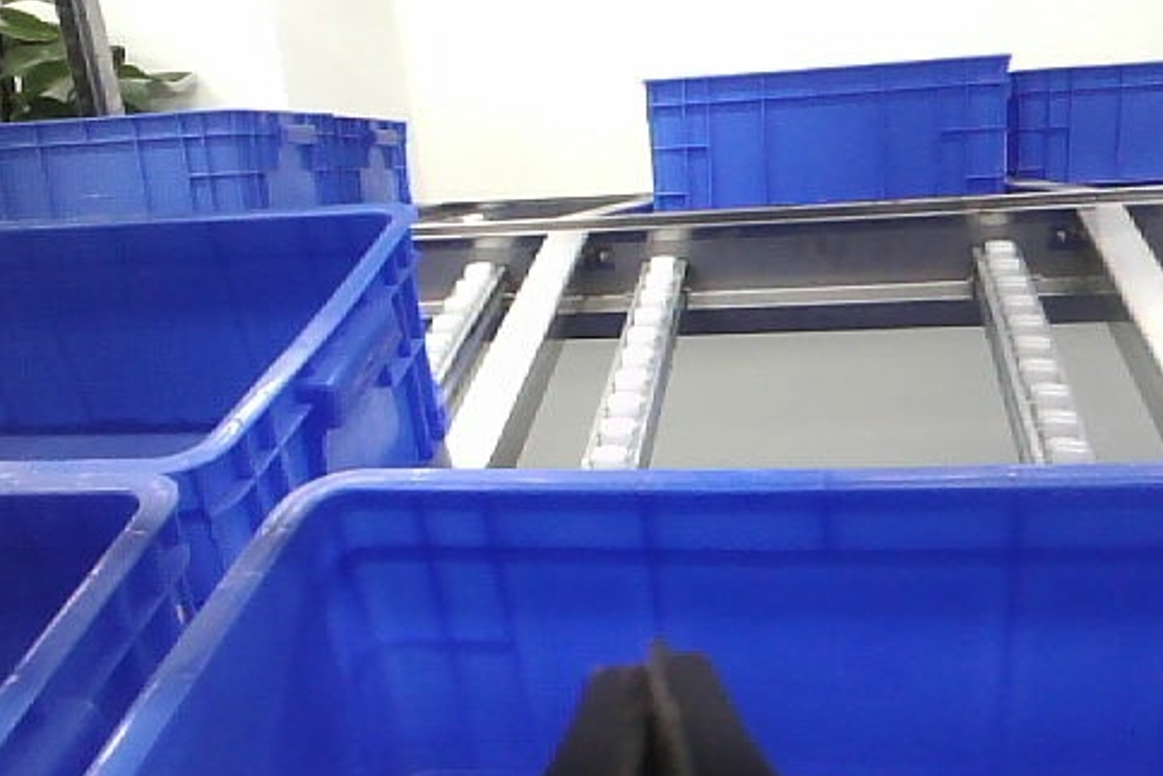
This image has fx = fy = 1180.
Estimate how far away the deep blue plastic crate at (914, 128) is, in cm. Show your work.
True size ~ 42.5 cm
Edges: (652, 144), (1005, 124)
Apparent size = sqrt((1005 - 652)**2 + (144 - 124)**2) = 354 px
Distance = focal length * true size / apparent size = 1180 * 42.5 / 354 = 141.7 cm
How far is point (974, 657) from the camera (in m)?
0.474
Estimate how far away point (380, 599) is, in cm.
50.2
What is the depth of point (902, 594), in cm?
46.4
